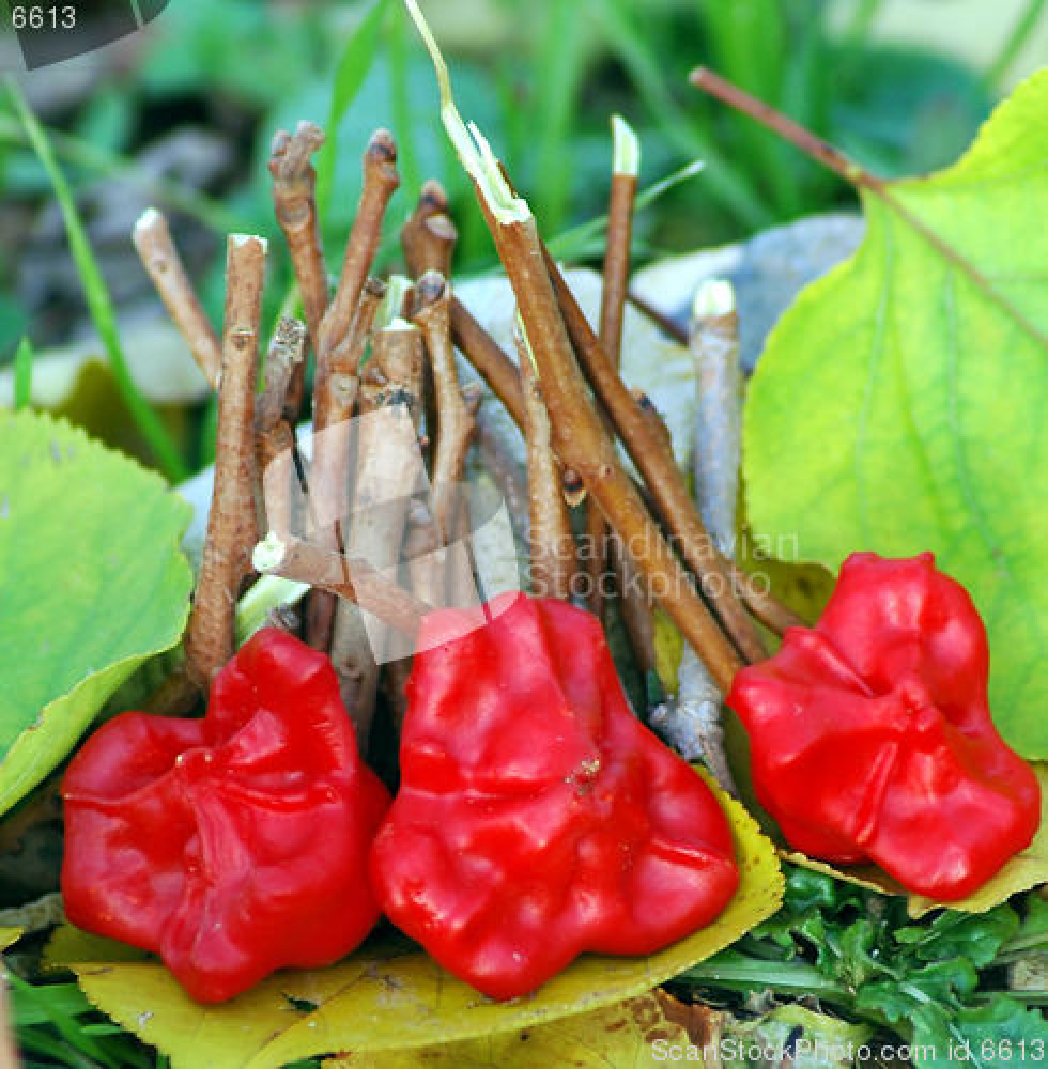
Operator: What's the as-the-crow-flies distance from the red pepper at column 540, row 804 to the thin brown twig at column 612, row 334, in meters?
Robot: 0.084
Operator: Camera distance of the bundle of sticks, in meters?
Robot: 0.303
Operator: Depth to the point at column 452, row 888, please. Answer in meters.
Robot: 0.274
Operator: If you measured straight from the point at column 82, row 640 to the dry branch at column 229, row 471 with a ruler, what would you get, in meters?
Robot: 0.036
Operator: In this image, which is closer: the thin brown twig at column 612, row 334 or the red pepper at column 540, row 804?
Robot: red pepper
